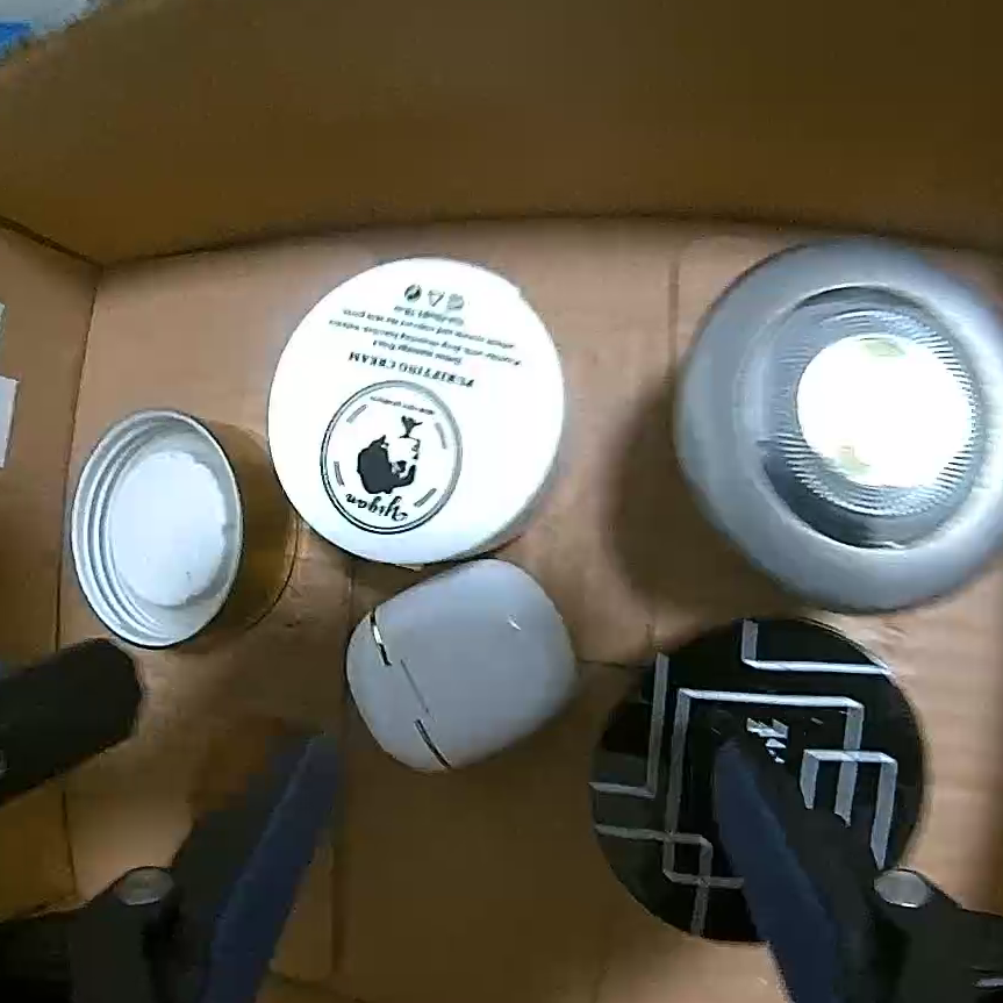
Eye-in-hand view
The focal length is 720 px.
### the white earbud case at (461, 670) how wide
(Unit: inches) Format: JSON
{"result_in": 2.2}

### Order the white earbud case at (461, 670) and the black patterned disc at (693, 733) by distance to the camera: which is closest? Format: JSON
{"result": "black patterned disc"}

